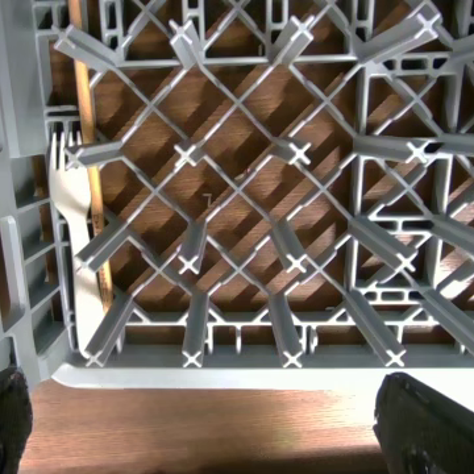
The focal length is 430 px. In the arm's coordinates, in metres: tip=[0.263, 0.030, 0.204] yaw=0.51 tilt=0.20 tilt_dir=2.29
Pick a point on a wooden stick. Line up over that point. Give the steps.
Wooden stick: at (100, 219)
Spot straight below the gripper: (218, 215)
Error right in the image ≈ -0.078 m
Error up in the image ≈ 0.000 m
Image right, in the arm's axes = (cos(yaw), sin(yaw)) = (cos(0.51), sin(0.51)) = (0.873, 0.488)
Image up, in the arm's axes = (-sin(yaw), cos(yaw)) = (-0.488, 0.873)
Move = error right * image right + error up * image up = -0.078 * (0.873, 0.488) + 0.000 * (-0.488, 0.873) = (-0.068, -0.038) m
New position = tip + move = (0.263, 0.030) + (-0.068, -0.038) = (0.195, -0.008) m
Length of the move = sqrt((-0.068)^2 + (-0.038)^2) = 0.078 m
Lined up before the move (within 0.02 m)? 0.078 >= 0.02, so no
